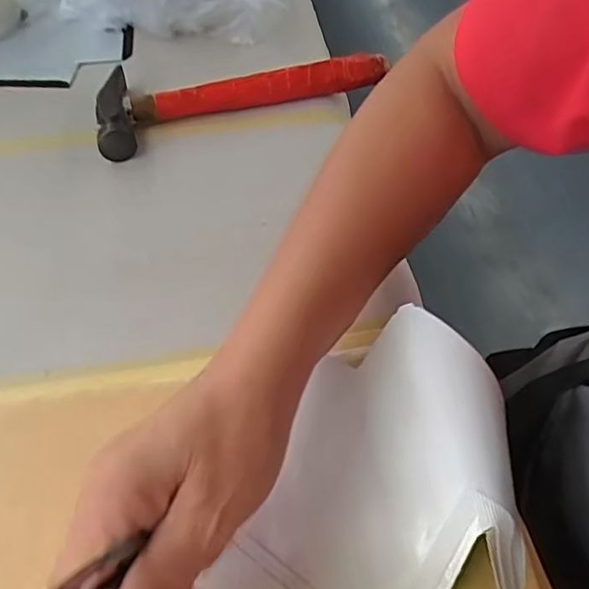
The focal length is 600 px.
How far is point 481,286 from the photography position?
1341 millimetres

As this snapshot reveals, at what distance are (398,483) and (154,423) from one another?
0.419 ft

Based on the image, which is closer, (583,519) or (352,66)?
(583,519)

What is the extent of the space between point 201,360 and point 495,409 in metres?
0.163

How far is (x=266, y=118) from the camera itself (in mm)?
493

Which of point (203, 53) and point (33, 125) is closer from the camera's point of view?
point (33, 125)

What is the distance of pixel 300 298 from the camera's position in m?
0.288

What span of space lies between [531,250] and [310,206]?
1132mm

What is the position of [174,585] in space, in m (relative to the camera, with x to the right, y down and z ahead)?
(-0.042, 0.101, 0.210)

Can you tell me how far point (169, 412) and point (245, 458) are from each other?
0.034 m

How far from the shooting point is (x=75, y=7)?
53.7 cm

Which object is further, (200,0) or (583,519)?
(200,0)

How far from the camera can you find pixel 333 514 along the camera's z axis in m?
0.289

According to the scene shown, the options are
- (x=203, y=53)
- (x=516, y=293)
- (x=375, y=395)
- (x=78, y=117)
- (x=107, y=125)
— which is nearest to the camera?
(x=375, y=395)

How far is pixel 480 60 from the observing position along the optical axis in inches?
12.05

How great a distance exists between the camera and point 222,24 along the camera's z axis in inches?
21.51

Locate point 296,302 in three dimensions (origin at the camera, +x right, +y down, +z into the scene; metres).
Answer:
(0.001, 0.004, 0.287)

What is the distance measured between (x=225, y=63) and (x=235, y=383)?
0.425 m

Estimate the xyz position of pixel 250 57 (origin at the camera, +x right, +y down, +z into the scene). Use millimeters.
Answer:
(-42, -230, 580)

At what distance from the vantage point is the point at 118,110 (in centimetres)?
45.8

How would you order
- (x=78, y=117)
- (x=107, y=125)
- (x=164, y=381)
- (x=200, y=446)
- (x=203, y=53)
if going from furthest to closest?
(x=203, y=53) → (x=78, y=117) → (x=107, y=125) → (x=164, y=381) → (x=200, y=446)

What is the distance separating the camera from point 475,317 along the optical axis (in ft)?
4.511
